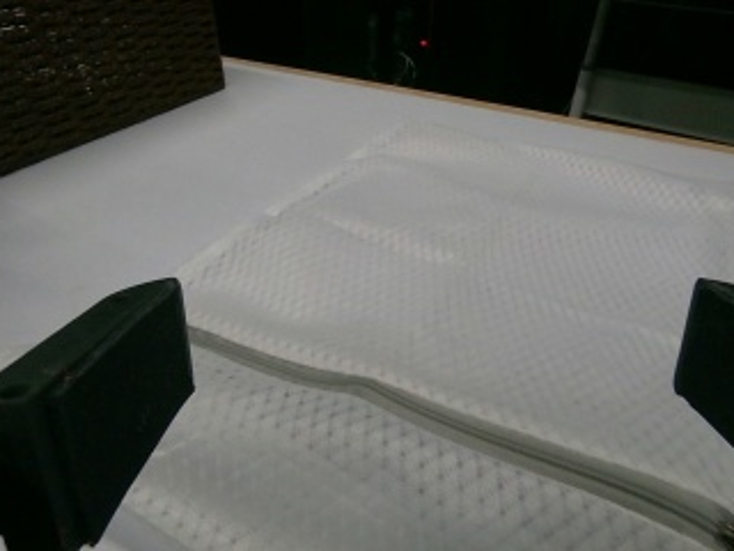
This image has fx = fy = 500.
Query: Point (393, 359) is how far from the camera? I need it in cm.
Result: It's roughly 22.7 cm from the lens.
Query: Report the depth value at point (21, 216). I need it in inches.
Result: Approximately 13.3 in.
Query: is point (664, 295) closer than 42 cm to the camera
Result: yes
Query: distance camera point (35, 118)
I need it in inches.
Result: The camera is 15.3 in from point (35, 118).
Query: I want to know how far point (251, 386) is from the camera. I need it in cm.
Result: Roughly 21.3 cm from the viewpoint.
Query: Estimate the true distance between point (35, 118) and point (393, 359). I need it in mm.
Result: Approximately 349 mm.
